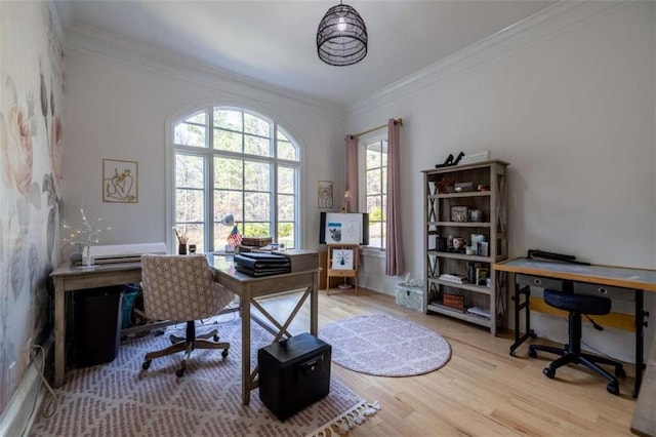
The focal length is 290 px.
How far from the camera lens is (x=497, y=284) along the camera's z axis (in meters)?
2.90

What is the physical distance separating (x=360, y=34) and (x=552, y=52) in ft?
6.16

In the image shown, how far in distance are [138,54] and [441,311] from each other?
4.40 meters

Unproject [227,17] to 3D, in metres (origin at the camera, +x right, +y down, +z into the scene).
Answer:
(-0.94, -1.87, 2.70)

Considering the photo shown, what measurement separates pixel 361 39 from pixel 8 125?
7.29 feet

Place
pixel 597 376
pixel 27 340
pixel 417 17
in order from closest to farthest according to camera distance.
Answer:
pixel 27 340 < pixel 597 376 < pixel 417 17

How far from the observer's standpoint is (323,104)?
470 centimetres

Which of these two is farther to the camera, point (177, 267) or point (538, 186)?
point (538, 186)

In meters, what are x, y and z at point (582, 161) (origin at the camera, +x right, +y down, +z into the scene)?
(2.26, -0.50, 2.57)

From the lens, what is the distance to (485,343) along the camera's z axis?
2.68 m

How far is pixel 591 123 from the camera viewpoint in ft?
8.26

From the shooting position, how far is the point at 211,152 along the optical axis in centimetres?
374

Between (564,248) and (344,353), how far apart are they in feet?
7.29

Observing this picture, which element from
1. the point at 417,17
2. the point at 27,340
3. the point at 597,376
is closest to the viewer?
the point at 27,340

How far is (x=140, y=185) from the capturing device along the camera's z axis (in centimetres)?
321

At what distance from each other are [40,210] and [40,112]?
2.27ft

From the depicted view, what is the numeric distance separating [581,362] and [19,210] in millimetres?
3809

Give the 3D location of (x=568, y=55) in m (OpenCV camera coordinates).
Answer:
(2.19, -1.48, 2.64)

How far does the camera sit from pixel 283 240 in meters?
4.43

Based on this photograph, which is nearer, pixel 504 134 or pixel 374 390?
pixel 374 390

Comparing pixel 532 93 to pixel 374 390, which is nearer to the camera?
pixel 374 390

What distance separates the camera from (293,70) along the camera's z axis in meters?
3.68

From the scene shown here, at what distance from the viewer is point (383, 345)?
262 centimetres
